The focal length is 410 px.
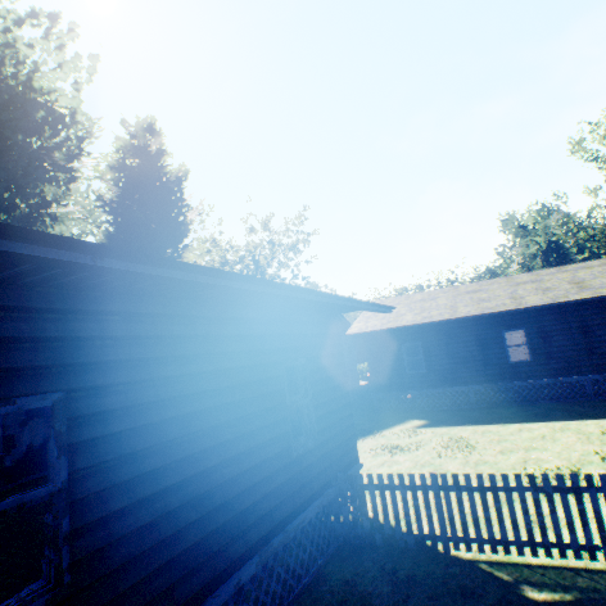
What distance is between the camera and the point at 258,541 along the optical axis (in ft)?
19.3

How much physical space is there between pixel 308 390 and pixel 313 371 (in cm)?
48

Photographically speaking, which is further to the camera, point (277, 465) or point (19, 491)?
point (19, 491)

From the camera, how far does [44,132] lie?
16.9 metres

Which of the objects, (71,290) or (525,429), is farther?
(525,429)

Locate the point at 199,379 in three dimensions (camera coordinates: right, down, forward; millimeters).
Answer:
(-1318, 957, 5316)

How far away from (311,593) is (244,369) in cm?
367

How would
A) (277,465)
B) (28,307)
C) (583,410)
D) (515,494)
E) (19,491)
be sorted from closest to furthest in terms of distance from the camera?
1. (28,307)
2. (277,465)
3. (515,494)
4. (19,491)
5. (583,410)

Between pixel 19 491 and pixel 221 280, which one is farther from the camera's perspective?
pixel 19 491

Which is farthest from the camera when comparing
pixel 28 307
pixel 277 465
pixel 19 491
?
pixel 19 491

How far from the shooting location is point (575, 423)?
15140 mm

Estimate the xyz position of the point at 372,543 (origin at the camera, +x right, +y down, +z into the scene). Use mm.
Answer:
(1281, 4380, 7868)

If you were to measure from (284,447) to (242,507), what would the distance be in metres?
1.37

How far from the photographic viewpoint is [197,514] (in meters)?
4.92

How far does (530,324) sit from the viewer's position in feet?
65.6

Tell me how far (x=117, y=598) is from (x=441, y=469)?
998cm

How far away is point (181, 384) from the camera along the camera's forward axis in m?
5.02

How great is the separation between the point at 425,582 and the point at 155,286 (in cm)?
602

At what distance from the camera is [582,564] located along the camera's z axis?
255 inches

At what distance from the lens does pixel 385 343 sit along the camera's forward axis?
75.5 feet

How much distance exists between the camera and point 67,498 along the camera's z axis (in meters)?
3.59

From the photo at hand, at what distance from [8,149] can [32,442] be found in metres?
11.9

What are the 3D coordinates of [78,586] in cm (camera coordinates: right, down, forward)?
(-187, 234, 359)
